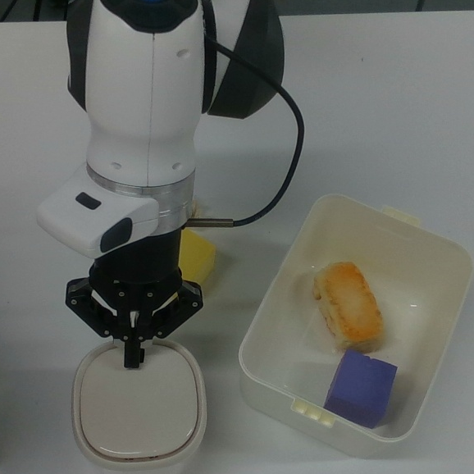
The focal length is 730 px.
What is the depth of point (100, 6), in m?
0.494
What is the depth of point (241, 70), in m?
0.591
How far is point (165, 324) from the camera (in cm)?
68.6
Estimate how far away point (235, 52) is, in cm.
58.5
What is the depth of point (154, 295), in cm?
65.2
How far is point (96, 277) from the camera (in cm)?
64.6
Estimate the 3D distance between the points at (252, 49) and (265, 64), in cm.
1.6
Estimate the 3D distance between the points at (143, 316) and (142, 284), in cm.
5.8
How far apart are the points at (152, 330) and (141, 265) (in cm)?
10.8
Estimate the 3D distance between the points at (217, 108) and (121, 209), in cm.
14.3
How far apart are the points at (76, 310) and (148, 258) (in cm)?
10.4
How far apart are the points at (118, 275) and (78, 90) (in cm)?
15.3
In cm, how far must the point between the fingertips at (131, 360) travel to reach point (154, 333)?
4.9
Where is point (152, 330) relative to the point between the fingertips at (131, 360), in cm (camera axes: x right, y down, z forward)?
2.3, -3.1, -3.3
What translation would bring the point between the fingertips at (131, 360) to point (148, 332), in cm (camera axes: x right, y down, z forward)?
2.0, -3.0, -3.9
